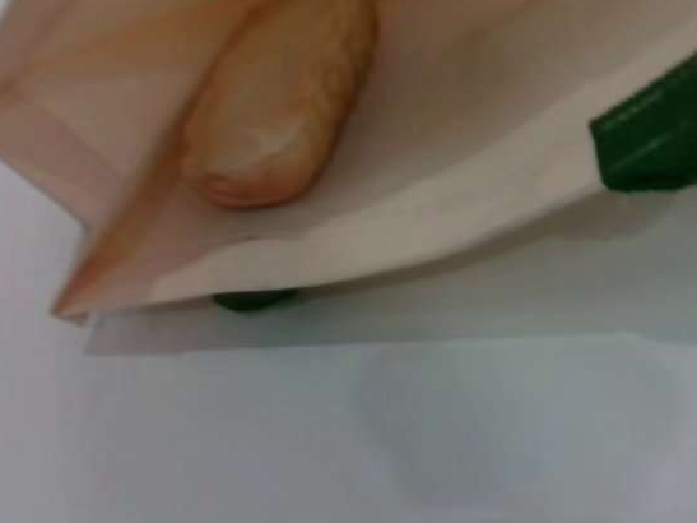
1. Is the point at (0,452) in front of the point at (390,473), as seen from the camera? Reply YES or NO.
NO
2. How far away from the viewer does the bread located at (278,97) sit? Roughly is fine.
Around 30 cm
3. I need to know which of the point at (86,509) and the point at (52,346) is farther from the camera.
The point at (52,346)
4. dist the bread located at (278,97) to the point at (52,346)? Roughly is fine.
Around 14 cm
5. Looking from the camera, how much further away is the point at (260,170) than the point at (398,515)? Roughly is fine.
Around 6 cm
